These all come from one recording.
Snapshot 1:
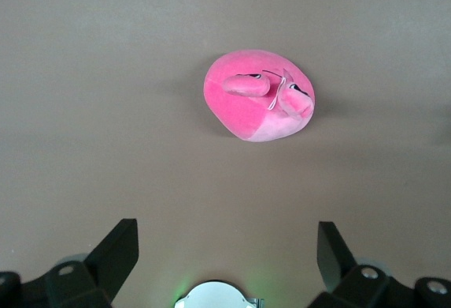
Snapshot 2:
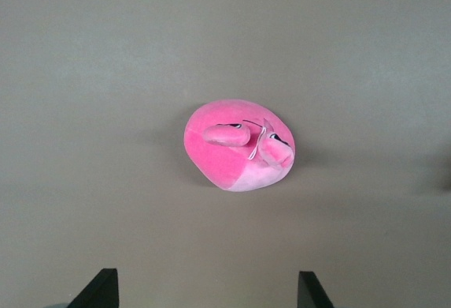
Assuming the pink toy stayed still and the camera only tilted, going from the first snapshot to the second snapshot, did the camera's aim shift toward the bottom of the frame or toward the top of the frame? toward the top of the frame
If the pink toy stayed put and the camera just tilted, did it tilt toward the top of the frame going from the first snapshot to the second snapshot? yes
